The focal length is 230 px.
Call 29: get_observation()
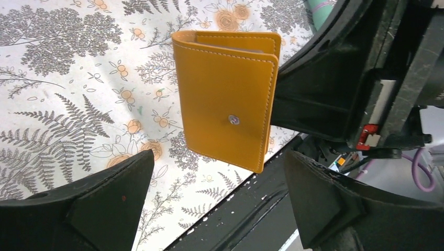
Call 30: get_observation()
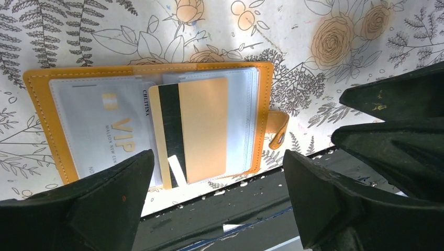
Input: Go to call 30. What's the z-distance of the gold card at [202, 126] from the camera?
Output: I'd estimate 17.7 centimetres.
